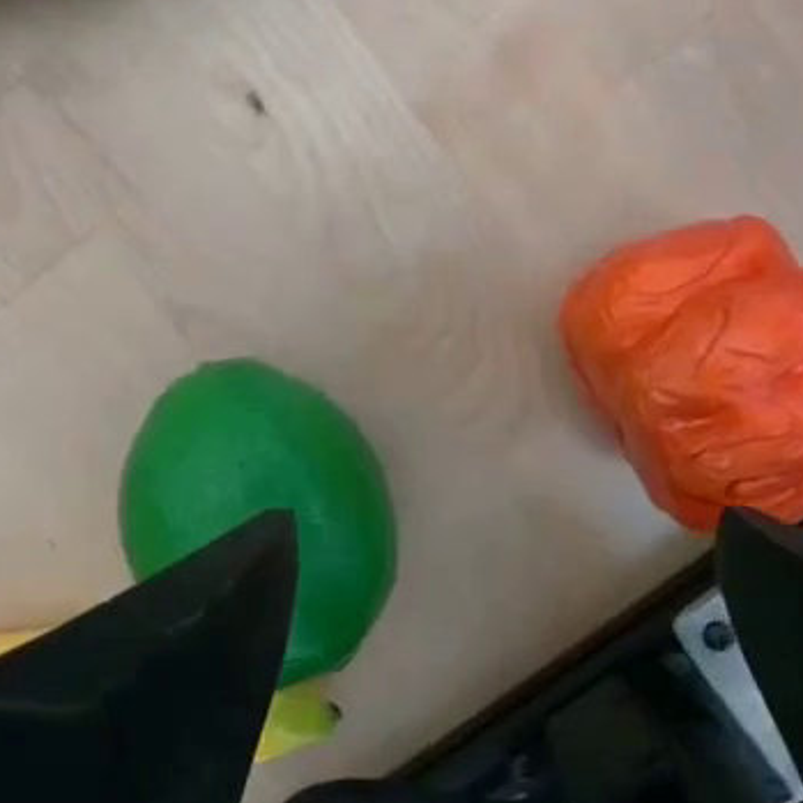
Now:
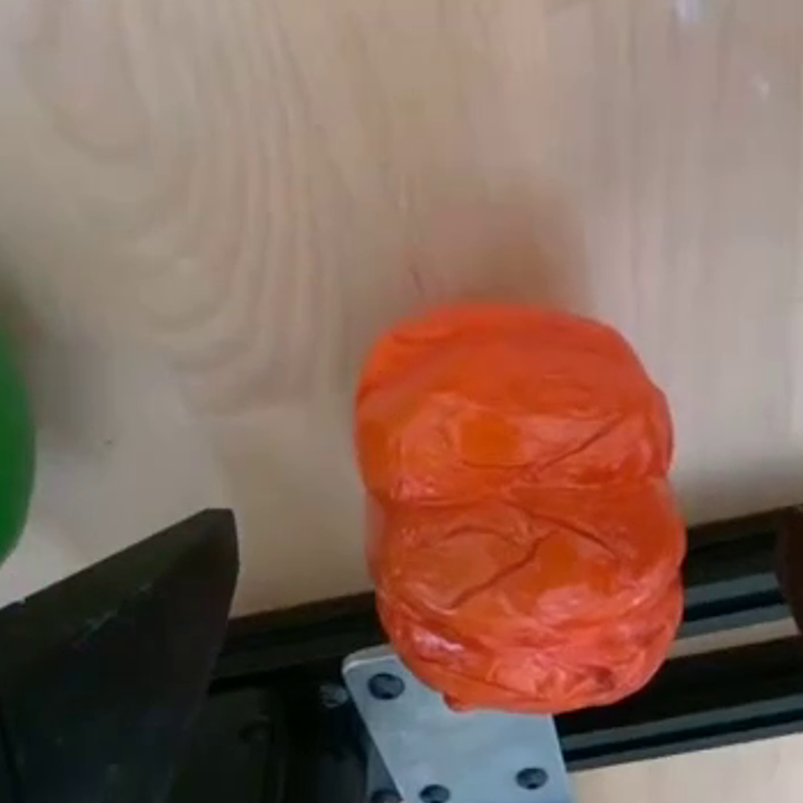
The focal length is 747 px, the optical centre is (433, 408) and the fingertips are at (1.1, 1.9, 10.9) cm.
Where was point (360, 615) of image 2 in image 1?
[671, 593]
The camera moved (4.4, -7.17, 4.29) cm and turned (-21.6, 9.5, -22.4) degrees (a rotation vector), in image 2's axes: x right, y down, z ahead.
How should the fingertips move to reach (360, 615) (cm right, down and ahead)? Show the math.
Same point in image 1: (671, 593)
Lens distortion: small
Without the rotation = (671, 593) rotated by (21.6, -9.5, 22.4) degrees = (507, 360)
Parallax in y = 360 - 615 = -255 px
Pixels from centre = 360 - 408 = -48 px
Depth = (focal length · move down - pixels from centre · move ahead) / parallax = (747 · (-7.17) - (-48) · 4.29) / (-255) = (-5355.99 - (-205.92)) / (-255) = -5150.07 / (-255) = 20.2 cm
Right of the camera = (x - centre x) · depth / focal length = (360 - 433) · 20.2 / 747 = -2.0 cm
Down from the camera = (y - centre y) · depth / focal length = (615 - 408) · 20.2 / 747 = 5.6 cm
From the fingertips = (right, down, depth) - fingertips = (-2.0, 5.6, 20.2) - (1.1, 1.9, 10.9) = (-3.1, 3.7, 9.3) cm
If I closed now, would that point be between the fingertips? no
